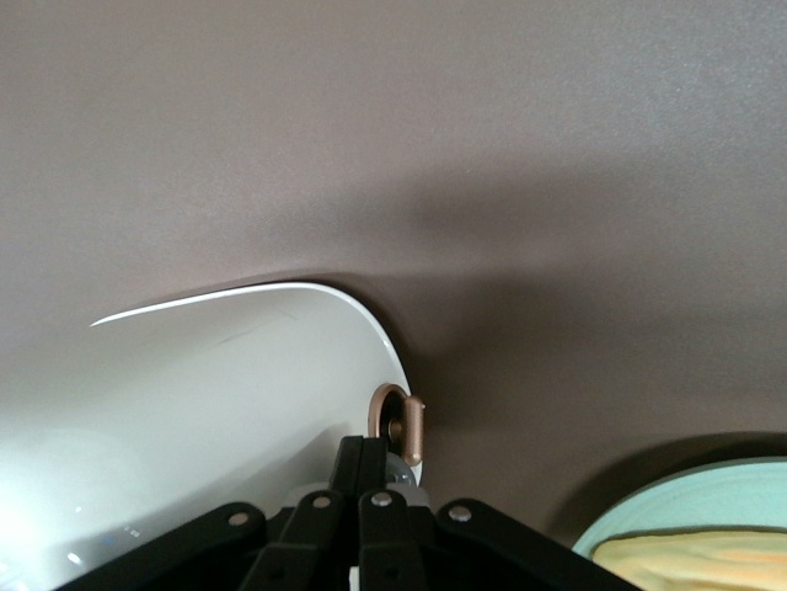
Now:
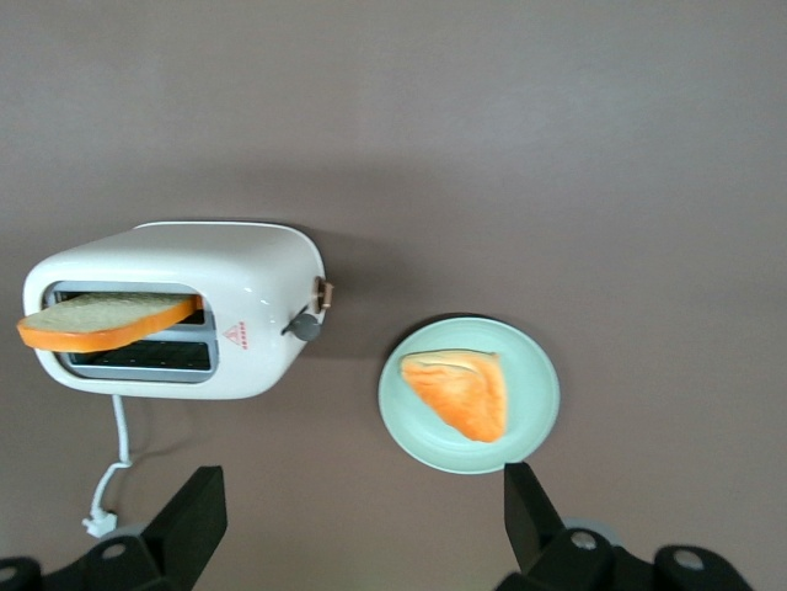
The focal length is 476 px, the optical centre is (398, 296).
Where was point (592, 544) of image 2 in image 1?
on the gripper
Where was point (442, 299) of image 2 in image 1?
[676, 405]
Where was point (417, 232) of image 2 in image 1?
[578, 247]
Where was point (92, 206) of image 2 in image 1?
[33, 312]
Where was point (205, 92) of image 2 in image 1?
[112, 75]
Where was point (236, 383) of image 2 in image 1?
out of view
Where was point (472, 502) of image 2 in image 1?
out of view
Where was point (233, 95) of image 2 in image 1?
[150, 62]
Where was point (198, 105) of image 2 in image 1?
[109, 102]
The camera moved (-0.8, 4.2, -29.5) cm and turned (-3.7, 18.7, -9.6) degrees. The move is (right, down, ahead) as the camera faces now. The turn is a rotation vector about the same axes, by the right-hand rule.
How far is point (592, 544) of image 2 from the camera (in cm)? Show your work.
Match in image 1: it moves with the camera, so can't triangulate
Estimated depth ≈ 9.2 cm
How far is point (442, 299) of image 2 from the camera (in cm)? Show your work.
Match in image 1: (676, 405)
Lens distortion: small
Corrected for the turn = (676, 405) rotated by (3.7, -18.7, 9.6) degrees = (478, 390)
Parallax in y = 390 − 299 = 91 px
Pixels from centre = 390 − 296 = 94 px
Depth = (focal length × move down − pixels from centre × move ahead) / parallax = (476 × 4.2 − 94 × (-29.5)) / 91 = (1999.2 − (-2773)) / 91 = 4772.2 / 91 = 52.4 cm
